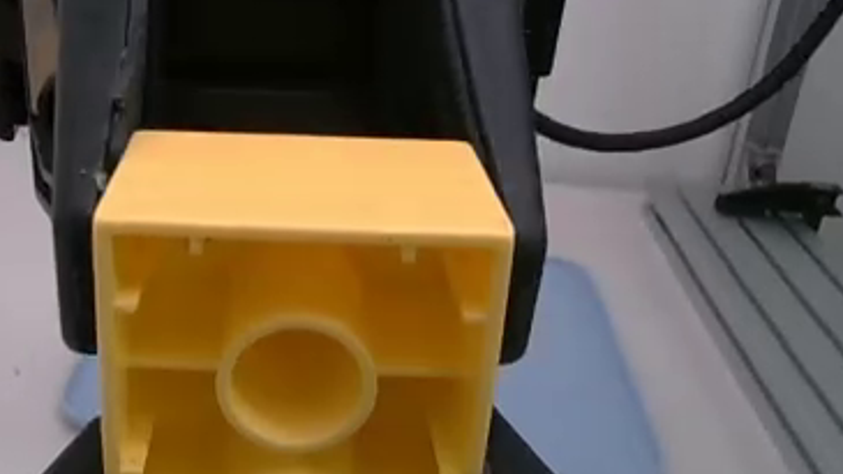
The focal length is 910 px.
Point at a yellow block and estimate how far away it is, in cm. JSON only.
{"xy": [301, 290], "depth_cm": 6.9}
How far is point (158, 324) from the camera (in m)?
0.071
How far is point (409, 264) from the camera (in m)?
0.071
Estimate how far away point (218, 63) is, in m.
0.151
